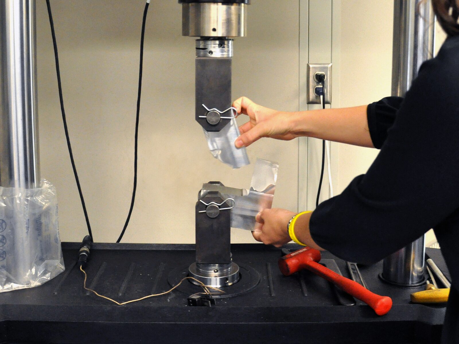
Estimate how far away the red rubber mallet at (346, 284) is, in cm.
93.8
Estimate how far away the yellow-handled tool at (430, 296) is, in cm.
84.1
